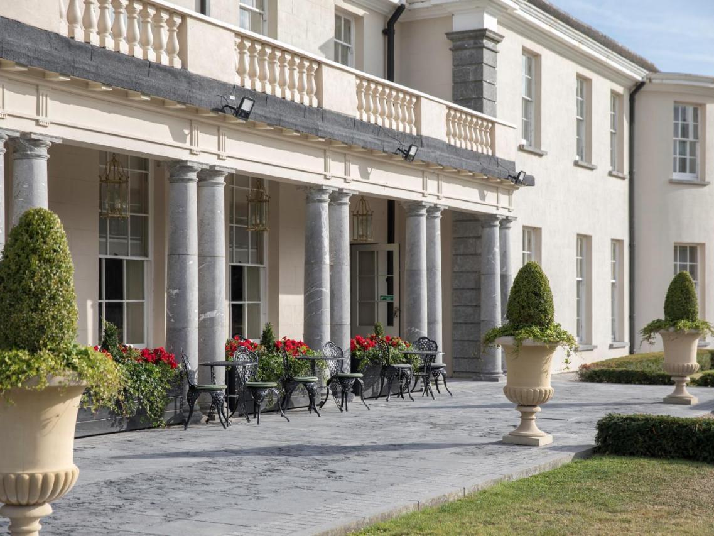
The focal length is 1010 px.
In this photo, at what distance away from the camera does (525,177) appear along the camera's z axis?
67.0 feet

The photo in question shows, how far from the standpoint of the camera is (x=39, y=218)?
5621 mm

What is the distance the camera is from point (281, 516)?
7.05 meters

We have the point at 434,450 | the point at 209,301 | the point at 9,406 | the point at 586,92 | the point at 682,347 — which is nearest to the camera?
the point at 9,406

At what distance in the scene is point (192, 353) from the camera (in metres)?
12.4

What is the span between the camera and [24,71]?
9.96m

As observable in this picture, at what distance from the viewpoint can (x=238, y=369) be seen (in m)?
12.8

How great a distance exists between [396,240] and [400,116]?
4.62m

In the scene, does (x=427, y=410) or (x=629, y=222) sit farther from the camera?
(x=629, y=222)

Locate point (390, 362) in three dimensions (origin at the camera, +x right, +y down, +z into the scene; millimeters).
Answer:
(547, 1529, 16201)

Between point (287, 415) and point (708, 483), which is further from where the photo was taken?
point (287, 415)

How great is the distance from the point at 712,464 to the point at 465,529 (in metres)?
4.06

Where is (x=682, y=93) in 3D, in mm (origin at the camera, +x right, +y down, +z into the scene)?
(9011, -4819, 27807)

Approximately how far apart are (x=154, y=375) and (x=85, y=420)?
0.98 m

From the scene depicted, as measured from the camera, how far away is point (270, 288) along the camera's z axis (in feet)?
56.6

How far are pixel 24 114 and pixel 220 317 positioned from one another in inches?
152

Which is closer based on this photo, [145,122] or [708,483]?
[708,483]

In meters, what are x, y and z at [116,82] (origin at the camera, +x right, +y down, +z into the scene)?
(-2.61, -2.02, 10.91)

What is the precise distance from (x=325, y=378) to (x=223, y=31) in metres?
5.21

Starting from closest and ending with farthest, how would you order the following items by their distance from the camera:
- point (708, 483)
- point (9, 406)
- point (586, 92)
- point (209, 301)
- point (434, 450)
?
point (9, 406)
point (708, 483)
point (434, 450)
point (209, 301)
point (586, 92)

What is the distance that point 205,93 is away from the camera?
12133mm

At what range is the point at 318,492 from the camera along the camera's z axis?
314 inches

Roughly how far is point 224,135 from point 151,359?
2.98 m
